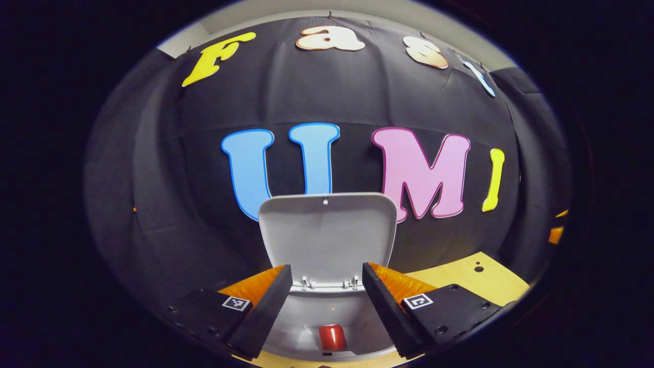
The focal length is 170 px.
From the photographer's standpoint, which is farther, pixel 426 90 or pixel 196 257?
pixel 196 257

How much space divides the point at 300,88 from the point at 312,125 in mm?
133

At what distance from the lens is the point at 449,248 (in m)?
0.49

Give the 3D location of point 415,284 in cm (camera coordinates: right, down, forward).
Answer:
(6.3, 7.6, 8.4)

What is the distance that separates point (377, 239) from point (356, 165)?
24.6 centimetres

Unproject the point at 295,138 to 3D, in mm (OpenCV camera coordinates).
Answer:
(-80, -145, 387)

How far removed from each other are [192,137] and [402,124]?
65.5 cm

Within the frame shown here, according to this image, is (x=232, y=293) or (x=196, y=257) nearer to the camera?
(x=232, y=293)

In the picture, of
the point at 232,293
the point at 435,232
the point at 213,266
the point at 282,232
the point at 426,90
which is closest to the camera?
the point at 232,293

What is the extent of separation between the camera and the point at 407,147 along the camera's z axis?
1.265 ft

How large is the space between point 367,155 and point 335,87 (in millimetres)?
225

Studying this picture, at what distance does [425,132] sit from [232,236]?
727 mm

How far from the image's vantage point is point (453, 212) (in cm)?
43.5

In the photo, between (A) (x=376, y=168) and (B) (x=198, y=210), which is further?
(B) (x=198, y=210)

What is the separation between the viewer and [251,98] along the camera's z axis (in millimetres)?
356

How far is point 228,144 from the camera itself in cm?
38.8

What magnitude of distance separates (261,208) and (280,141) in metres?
0.27

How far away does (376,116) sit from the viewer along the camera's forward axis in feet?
1.21

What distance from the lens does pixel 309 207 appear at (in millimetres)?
192

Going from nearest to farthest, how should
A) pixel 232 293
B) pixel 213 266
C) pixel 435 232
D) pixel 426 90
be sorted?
1. pixel 232 293
2. pixel 426 90
3. pixel 435 232
4. pixel 213 266

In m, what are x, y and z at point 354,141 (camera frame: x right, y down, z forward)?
(0.070, -0.135, 0.391)

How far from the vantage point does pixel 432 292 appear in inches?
2.42

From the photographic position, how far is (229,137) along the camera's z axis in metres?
0.38
